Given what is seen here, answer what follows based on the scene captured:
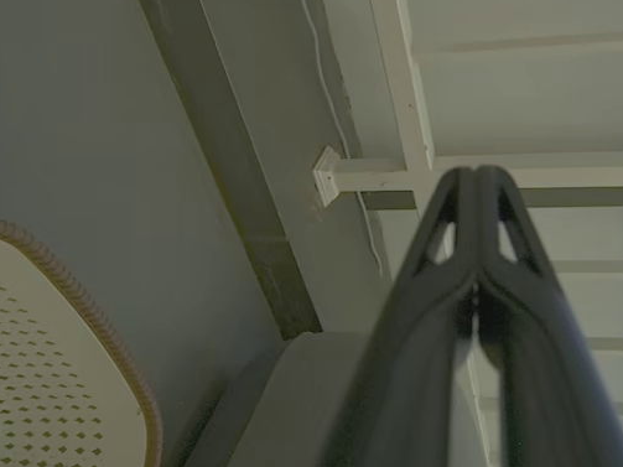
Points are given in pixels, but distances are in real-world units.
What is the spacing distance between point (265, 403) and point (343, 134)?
495 mm

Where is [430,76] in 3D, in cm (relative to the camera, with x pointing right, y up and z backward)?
(21.3, 28.8, -107.1)

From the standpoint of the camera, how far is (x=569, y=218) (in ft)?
3.612

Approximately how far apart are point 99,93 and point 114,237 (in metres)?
0.152

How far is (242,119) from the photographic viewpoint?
0.778 meters

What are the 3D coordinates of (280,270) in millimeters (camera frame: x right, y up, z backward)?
(-42, -52, -939)

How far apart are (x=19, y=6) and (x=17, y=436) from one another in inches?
14.53

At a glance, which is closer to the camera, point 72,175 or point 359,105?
point 72,175

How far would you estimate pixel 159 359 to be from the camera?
77.7cm

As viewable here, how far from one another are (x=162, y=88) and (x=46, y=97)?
0.163m

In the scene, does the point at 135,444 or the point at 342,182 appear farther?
the point at 342,182

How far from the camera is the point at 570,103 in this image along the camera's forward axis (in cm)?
101.3

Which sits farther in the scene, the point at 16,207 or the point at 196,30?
the point at 196,30

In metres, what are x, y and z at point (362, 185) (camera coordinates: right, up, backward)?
(0.080, 0.077, -0.969)

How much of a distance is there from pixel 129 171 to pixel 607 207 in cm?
81.7

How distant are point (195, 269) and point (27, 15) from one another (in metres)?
0.360

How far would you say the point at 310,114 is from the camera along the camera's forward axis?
0.951 m

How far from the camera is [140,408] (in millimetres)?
548

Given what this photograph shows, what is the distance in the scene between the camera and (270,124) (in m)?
0.836

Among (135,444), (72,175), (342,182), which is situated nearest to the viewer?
(135,444)

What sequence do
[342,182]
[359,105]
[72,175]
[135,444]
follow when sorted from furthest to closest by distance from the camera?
[359,105] > [342,182] > [72,175] > [135,444]

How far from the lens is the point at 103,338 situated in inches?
20.08

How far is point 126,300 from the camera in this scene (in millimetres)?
724
